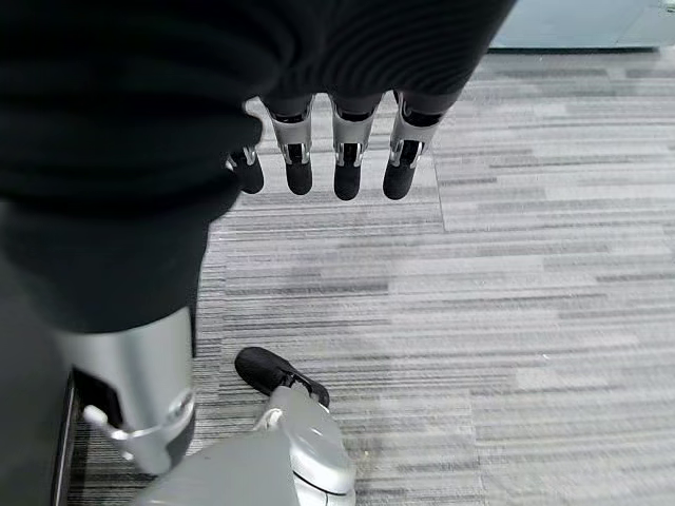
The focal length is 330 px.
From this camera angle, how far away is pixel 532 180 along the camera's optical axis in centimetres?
70.2

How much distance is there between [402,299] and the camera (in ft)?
2.066

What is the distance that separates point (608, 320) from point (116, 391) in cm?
78.2

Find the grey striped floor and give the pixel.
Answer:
(527, 317)

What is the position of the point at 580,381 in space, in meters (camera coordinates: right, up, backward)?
(0.449, -0.197, -0.581)

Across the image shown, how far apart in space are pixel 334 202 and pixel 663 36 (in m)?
0.817

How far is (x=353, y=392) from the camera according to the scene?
58.3cm

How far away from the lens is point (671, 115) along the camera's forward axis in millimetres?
750

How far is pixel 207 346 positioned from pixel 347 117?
1.859 ft

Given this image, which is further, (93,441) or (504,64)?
(504,64)

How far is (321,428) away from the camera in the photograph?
33.0cm

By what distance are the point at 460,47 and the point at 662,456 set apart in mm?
803

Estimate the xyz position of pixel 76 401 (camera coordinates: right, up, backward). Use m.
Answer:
(-0.276, -0.151, -0.378)

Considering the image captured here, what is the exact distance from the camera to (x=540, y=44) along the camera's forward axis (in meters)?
0.759

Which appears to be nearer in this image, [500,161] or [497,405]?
[497,405]

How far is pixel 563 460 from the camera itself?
545mm

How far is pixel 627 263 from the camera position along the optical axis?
64.6 cm

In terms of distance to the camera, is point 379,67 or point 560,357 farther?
point 560,357
